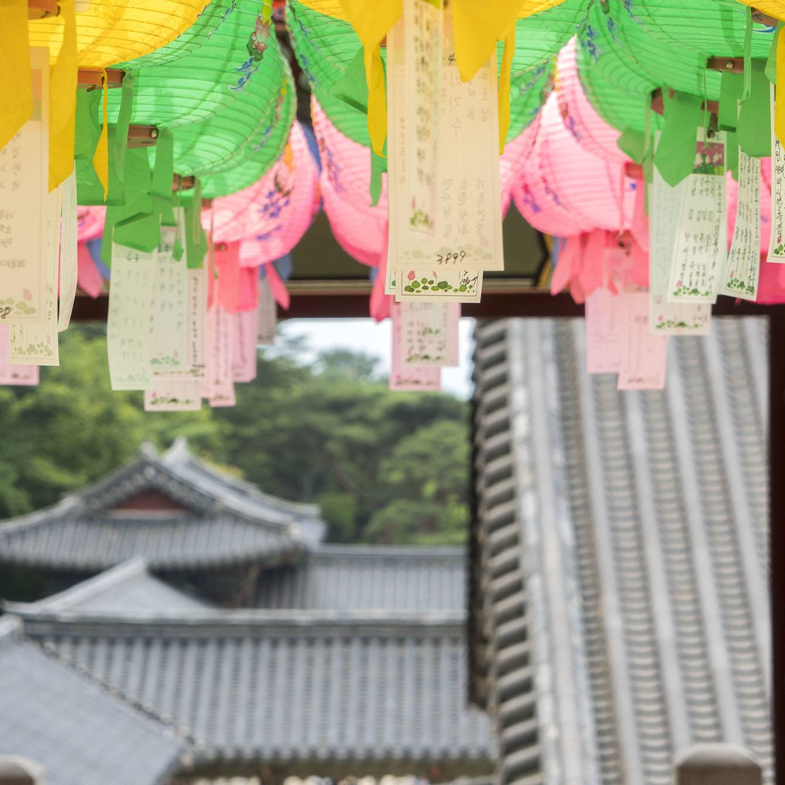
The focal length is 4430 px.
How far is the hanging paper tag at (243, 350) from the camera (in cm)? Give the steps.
Endpoints: (243, 312), (243, 382)
Physical size: about 9.2 cm
Size in pixels = 382 - 312 = 70 px
Depth = focal length * physical size / size in pixels = 4430 * 9.2 / 70 = 582.2 cm
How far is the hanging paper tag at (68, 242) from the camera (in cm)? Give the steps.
Endpoints: (68, 177), (67, 326)
Physical size: about 16.2 cm
Size in pixels = sqrt((68 - 67)^2 + (326 - 177)^2) = 149 px
Depth = focal length * physical size / size in pixels = 4430 * 16.2 / 149 = 481.7 cm
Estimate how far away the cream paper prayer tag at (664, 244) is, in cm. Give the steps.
Endpoints: (682, 182), (681, 336)
Physical size: about 17.9 cm
Size in pixels = sqrt((682 - 681)^2 + (336 - 182)^2) = 154 px
Depth = focal length * physical size / size in pixels = 4430 * 17.9 / 154 = 514.9 cm
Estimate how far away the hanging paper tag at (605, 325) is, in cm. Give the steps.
Endpoints: (602, 287), (604, 373)
Physical size: about 11.0 cm
Size in pixels = sqrt((604 - 602)^2 + (373 - 287)^2) = 86 px
Depth = focal length * physical size / size in pixels = 4430 * 11.0 / 86 = 566.6 cm
